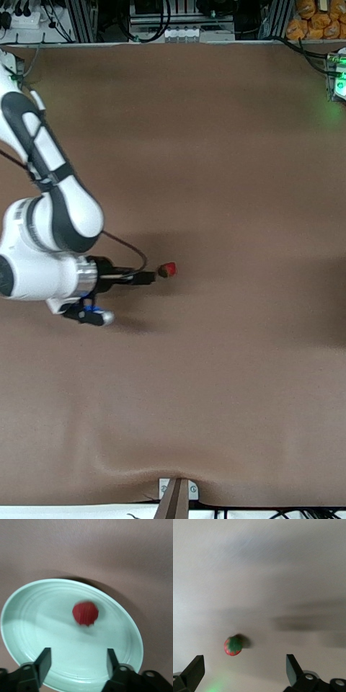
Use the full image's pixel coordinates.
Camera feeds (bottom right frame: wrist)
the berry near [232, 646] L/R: Left
